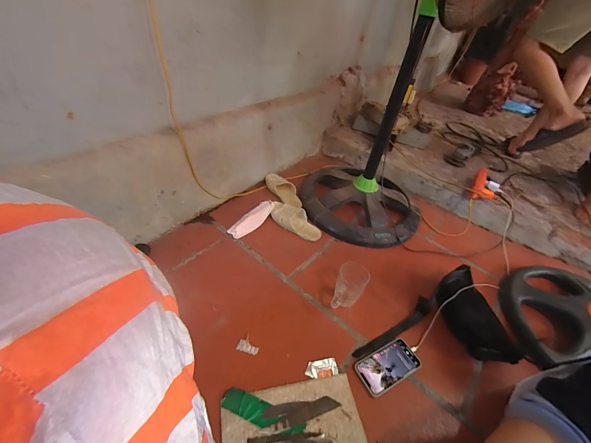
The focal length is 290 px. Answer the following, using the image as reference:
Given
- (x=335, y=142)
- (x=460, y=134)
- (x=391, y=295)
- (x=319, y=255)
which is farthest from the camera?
(x=460, y=134)

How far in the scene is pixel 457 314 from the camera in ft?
2.50

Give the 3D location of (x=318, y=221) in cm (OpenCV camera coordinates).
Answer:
(8.2, 0.1, 100.4)

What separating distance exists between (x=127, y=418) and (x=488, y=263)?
1.11 metres

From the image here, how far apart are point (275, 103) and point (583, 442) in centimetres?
113.1

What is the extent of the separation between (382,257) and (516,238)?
0.56 meters

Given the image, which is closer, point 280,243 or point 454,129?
point 280,243

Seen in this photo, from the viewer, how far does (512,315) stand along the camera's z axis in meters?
0.80

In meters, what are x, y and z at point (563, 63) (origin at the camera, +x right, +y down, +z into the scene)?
(1.148, -0.678, 1.225)

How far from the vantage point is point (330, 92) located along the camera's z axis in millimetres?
1284

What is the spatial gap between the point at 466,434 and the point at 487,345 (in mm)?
216

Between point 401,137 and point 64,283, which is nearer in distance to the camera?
point 64,283

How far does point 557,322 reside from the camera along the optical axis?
0.78 meters

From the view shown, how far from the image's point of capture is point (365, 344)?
712 mm

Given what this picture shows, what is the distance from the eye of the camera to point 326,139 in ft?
4.41

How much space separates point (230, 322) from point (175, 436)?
595 millimetres

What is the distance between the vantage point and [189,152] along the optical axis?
83.1cm

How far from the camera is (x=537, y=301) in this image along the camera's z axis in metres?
0.82

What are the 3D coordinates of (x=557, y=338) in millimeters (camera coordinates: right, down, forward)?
(705, 313, 767)

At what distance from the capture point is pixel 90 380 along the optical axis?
0.10 meters

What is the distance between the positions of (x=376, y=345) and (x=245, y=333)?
0.33 metres

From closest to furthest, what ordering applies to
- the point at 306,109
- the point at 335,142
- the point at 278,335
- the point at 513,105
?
1. the point at 278,335
2. the point at 306,109
3. the point at 335,142
4. the point at 513,105

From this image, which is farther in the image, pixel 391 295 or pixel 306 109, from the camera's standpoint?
pixel 306 109
